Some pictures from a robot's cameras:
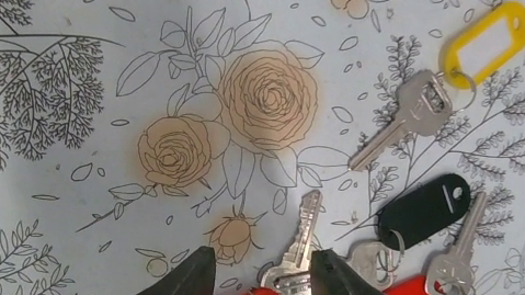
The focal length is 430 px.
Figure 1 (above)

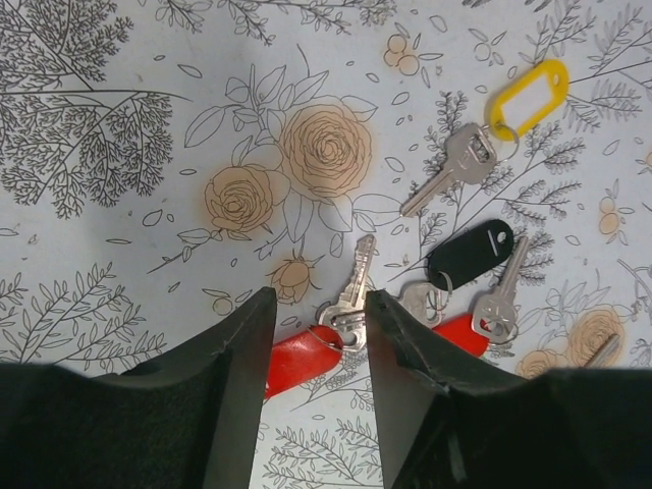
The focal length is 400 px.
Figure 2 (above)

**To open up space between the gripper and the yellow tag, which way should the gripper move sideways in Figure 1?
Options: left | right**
left

